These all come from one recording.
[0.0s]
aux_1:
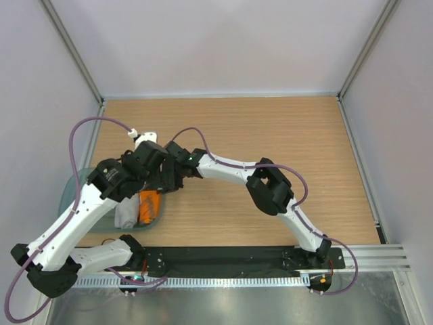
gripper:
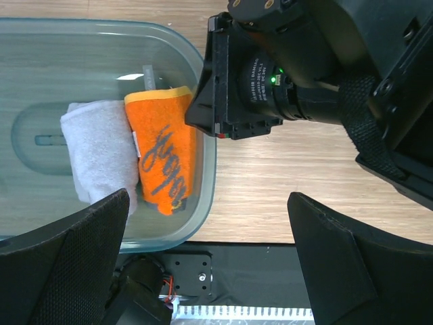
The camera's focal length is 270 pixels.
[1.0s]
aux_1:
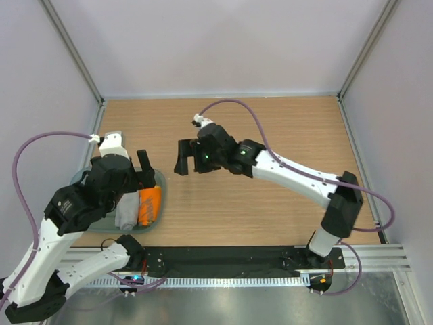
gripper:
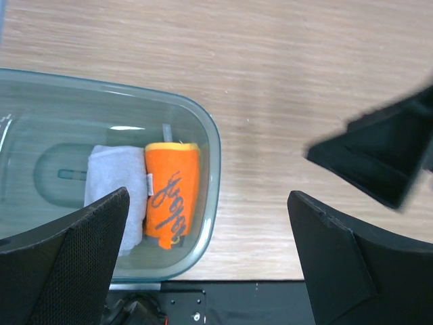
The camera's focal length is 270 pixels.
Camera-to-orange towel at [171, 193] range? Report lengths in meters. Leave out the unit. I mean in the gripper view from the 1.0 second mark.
0.37

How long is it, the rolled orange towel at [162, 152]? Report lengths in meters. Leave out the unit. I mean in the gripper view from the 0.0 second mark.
0.14

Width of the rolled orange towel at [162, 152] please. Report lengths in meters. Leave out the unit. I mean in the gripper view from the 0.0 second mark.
0.07

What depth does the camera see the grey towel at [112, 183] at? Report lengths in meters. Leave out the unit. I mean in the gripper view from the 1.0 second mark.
0.35

